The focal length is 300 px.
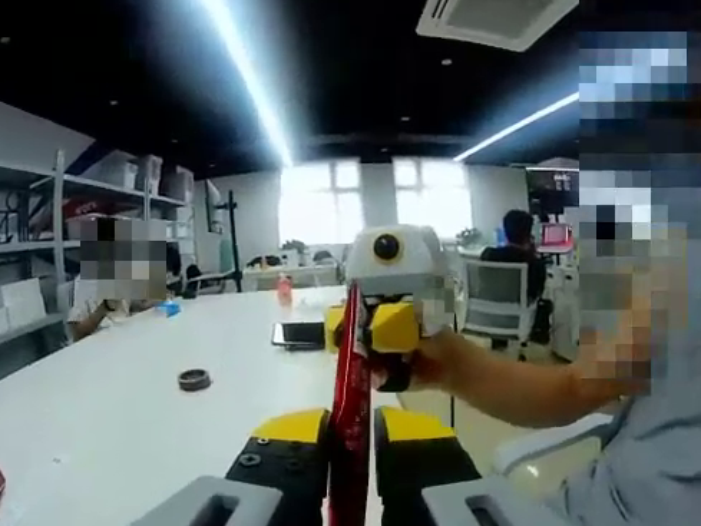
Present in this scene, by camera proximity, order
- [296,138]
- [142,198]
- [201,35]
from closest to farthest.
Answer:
[201,35] < [142,198] < [296,138]

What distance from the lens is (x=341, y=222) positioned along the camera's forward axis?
529.4 cm

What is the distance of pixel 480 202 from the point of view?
17.729 ft

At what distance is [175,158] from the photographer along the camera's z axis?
13.044 feet

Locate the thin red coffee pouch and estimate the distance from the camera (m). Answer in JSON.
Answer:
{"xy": [347, 410], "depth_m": 0.115}

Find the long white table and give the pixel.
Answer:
[115, 424]

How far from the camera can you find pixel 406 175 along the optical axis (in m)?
5.382

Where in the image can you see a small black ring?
(197, 380)

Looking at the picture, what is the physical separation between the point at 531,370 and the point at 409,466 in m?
0.288

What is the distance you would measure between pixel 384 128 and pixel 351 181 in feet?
4.672

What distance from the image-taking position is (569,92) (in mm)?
2376

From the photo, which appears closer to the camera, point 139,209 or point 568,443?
point 568,443

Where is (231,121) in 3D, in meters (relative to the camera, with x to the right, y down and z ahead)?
(-1.504, -1.777, 3.294)

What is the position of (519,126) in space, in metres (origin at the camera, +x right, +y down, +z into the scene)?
(2.387, -1.964, 3.510)

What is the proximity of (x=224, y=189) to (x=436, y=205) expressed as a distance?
12.974 feet

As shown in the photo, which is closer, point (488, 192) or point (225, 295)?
point (225, 295)

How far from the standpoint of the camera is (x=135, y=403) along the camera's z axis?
475mm

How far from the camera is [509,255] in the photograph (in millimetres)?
1856

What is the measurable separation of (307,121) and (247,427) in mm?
3880

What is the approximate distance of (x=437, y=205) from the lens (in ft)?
17.656
